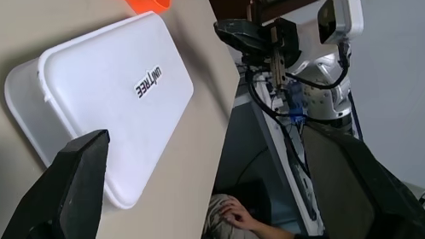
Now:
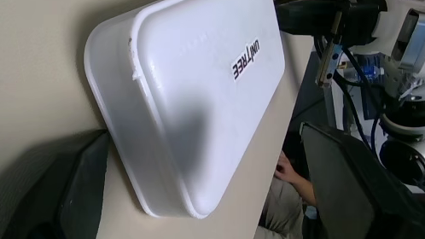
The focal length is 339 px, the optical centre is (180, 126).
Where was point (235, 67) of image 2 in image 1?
[138, 88]
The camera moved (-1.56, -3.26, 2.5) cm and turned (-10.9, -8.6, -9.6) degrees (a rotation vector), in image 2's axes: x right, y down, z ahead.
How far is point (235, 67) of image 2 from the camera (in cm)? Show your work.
Match in image 1: (138, 88)
Lens distortion: small
With the camera's turn undone = (138, 88) rotated by (10.9, 8.6, 9.6) degrees = (201, 19)
Disparity in y = 19 - 67 = -48 px
Pixels from centre = 19 - 126 = -107 px
Depth = (focal length · move down - pixels from centre · move ahead) / disparity = (339 · (-3.26) - (-107) · 2.5) / (-48) = (-1105.14 - (-267.5)) / (-48) = -837.64 / (-48) = 17.5 cm
